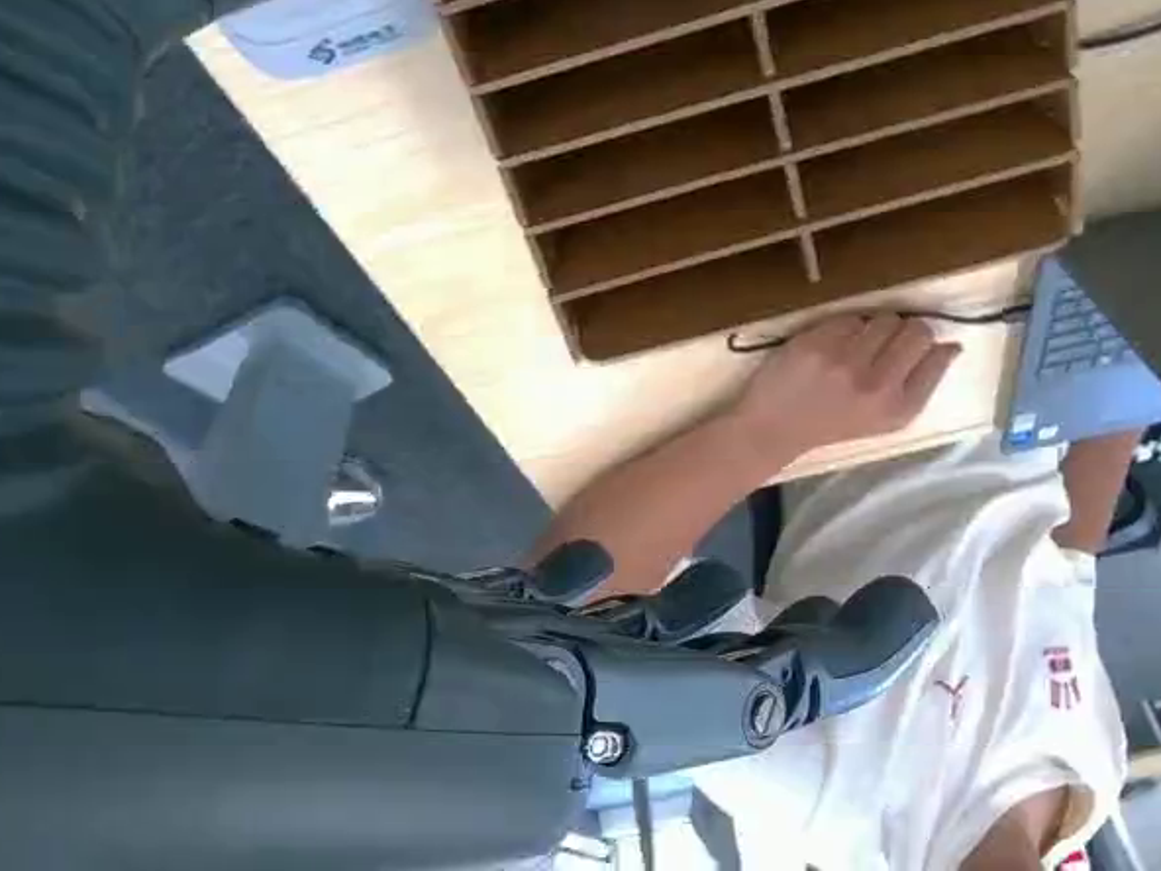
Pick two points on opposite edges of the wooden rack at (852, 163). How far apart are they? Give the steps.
Actual size ≈ 21.1 cm
Edges: (492, 147), (1076, 138)
Size in pixels = √((1076 − 492)² + (147 − 138)²) = 584 px
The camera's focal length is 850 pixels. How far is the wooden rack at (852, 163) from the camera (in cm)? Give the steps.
Depth = focal length × actual size / size in pixels = 850 × 21.1 / 584 = 30.7 cm
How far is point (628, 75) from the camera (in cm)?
30.9
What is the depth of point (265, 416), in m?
1.44
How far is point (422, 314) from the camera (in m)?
0.50
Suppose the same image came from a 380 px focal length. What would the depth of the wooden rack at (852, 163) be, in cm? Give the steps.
Depth = focal length × actual size / size in pixels = 380 × 21.1 / 584 = 13.7 cm
